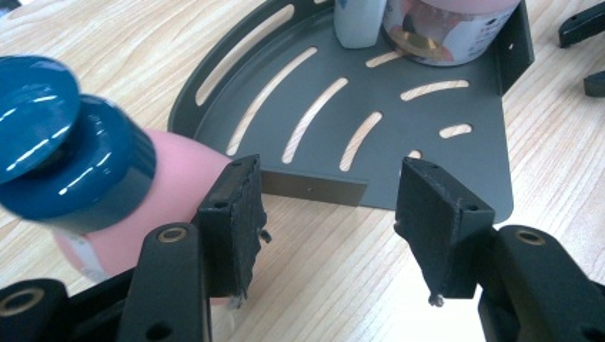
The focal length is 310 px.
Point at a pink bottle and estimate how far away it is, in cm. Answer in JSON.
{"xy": [106, 180], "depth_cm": 7.9}
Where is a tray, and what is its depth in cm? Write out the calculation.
Location: (333, 109)
Endpoints: (189, 78), (501, 110)
Size in the image = √((501 − 189)² + (110 − 78)²) = 314 px
Actual size ≈ 22.4 cm
Depth = focal length × actual size ÷ size in the image = 310 × 22.4 ÷ 314 = 22.1 cm
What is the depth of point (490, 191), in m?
0.205
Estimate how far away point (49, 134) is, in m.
0.067
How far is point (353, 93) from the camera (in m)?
0.240
